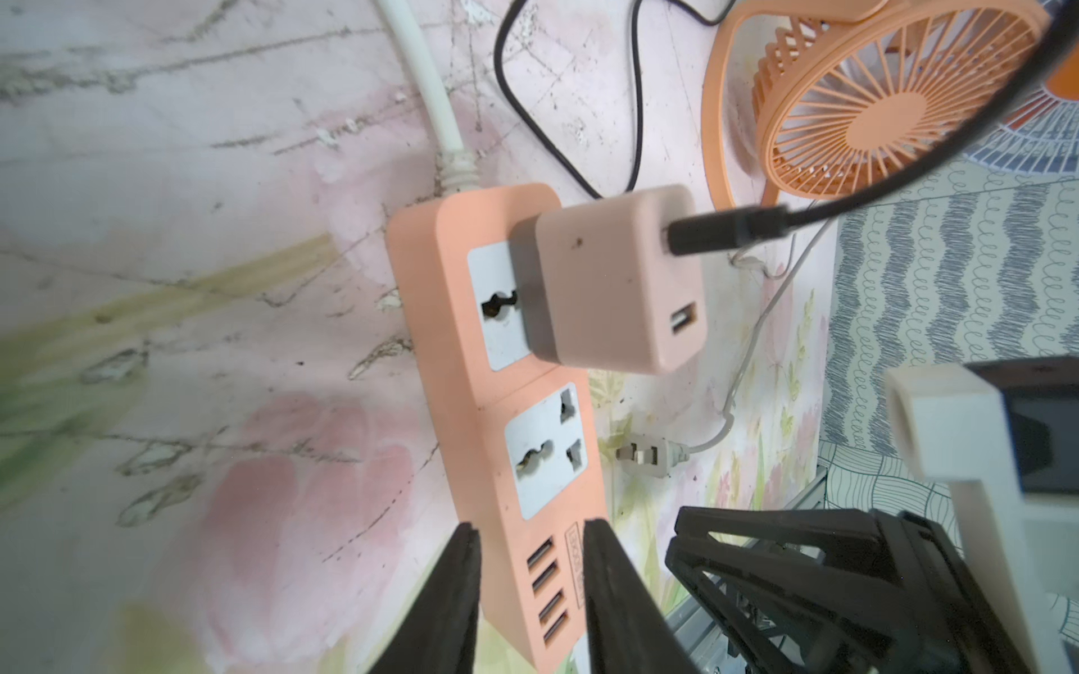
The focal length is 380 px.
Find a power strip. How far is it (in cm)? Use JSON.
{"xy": [511, 405], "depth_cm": 11.6}
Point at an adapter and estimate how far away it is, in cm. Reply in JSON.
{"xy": [608, 296], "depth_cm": 8.7}
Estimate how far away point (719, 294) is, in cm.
28.7
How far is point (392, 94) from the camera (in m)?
0.116
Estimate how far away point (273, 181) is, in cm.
9.7
